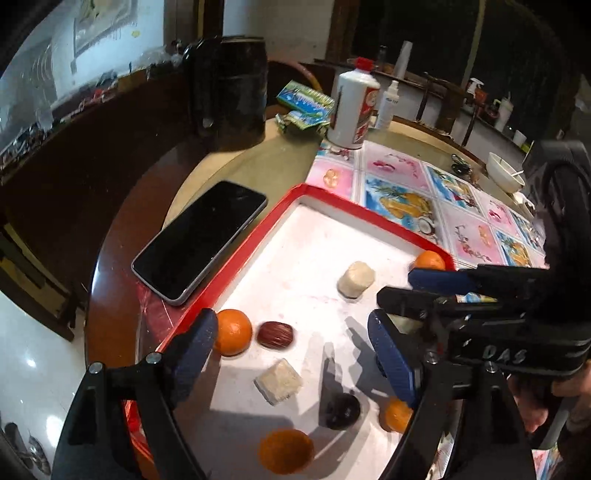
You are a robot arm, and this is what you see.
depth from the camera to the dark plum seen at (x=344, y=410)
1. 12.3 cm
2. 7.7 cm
1.
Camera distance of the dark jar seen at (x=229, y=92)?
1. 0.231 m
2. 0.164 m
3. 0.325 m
3.
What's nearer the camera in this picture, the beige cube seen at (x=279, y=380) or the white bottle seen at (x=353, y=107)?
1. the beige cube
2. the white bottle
1.
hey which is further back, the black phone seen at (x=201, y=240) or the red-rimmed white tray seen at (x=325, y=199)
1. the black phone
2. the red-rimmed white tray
2.
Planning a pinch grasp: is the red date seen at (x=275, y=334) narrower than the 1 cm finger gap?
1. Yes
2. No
2.
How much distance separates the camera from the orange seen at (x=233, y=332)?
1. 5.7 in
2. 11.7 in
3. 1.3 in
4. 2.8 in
1.
